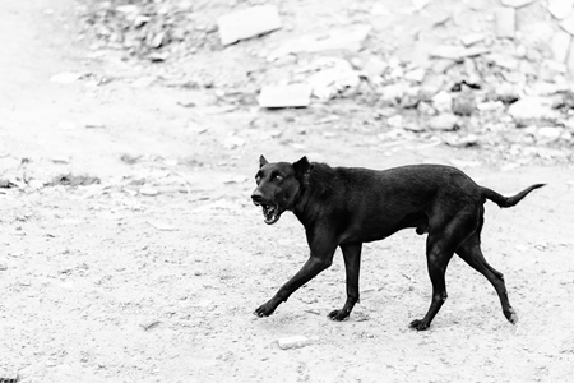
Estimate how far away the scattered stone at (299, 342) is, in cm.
539.1
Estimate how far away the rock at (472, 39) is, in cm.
1205.5
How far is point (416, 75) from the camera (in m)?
11.641
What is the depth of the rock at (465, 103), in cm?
1134.8
